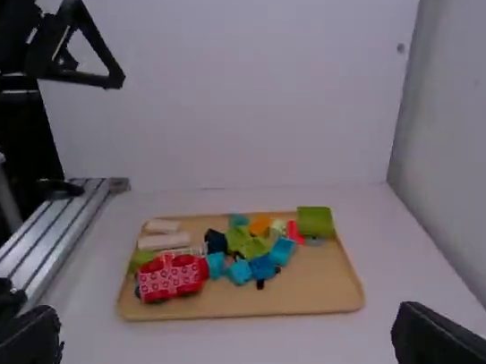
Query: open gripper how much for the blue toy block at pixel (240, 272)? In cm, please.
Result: 3.9
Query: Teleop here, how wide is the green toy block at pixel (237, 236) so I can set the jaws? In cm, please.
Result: 4.3
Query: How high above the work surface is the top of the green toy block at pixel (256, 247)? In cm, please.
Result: 2.8
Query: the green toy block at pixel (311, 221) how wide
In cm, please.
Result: 6.3
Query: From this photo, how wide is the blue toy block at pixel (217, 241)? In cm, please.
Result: 3.7
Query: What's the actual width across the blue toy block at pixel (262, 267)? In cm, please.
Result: 3.9
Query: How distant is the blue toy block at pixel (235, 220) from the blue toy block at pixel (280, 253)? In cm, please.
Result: 13.5
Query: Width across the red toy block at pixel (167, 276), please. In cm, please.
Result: 11.2
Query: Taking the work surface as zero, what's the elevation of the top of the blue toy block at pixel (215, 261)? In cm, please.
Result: 3.4
